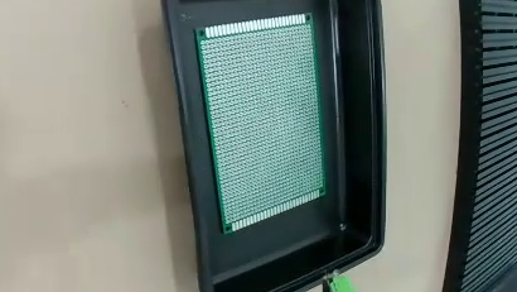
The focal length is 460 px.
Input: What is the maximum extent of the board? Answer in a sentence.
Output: It's 11.4 cm long.
